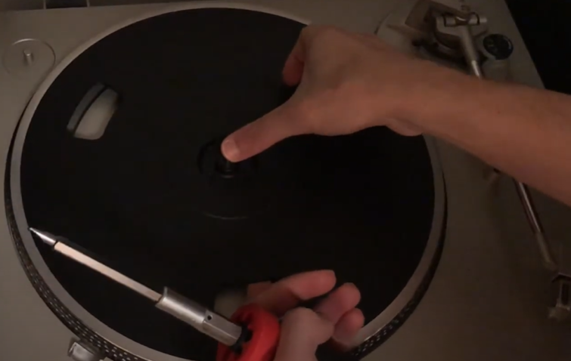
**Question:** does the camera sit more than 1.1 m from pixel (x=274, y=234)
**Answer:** No

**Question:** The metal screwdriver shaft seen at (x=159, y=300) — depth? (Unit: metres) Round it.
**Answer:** Looks like 0.60 m.

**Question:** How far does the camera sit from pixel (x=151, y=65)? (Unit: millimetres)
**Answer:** The camera is 779 mm from pixel (x=151, y=65).

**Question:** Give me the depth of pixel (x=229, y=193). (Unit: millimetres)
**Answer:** 732 mm, roughly.

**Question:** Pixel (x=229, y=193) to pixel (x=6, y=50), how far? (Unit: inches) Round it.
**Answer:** Around 9 in.

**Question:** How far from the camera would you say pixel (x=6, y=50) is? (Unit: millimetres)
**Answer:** 788 mm from the camera.

